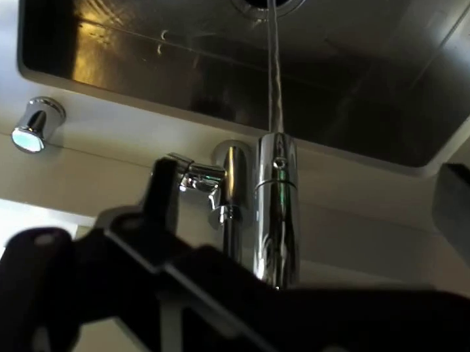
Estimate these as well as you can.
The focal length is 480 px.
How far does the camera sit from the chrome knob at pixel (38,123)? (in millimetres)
Roughly 558 mm from the viewpoint.
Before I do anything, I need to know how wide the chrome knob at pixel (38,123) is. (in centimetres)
It's about 3.9 cm across.
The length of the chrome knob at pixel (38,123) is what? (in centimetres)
Probably 7.1 cm.
